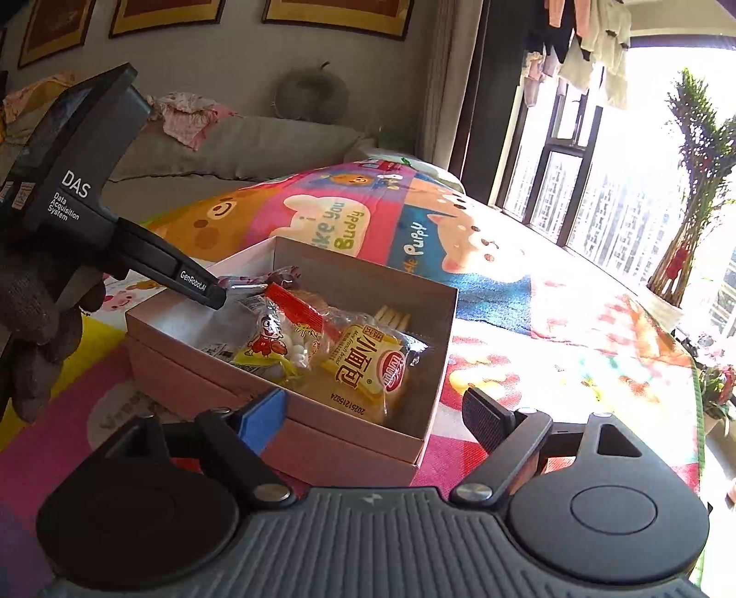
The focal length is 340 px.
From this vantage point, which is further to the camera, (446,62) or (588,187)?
(588,187)

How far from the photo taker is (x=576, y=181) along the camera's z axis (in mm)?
2557

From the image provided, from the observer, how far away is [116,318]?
274mm

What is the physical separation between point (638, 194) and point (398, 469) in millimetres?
2823

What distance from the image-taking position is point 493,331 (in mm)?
397

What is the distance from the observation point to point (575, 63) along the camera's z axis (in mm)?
1479

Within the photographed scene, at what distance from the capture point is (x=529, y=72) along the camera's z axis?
7.538 feet

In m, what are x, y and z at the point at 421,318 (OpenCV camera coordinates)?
(0.050, 0.008, 0.352)

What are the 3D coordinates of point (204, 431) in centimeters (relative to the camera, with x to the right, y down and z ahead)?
(-4.4, 3.2, 7.8)

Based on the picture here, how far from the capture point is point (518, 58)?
1076 mm

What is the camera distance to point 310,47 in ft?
4.049

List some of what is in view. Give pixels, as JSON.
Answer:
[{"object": "yellow bread bag", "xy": [372, 367]}]

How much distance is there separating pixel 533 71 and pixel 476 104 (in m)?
2.056

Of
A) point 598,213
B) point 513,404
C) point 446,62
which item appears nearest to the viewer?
point 513,404

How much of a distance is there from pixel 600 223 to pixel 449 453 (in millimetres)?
2965

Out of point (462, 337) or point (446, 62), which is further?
point (446, 62)

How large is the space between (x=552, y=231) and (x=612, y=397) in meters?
3.181

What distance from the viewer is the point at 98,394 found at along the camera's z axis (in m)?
0.193
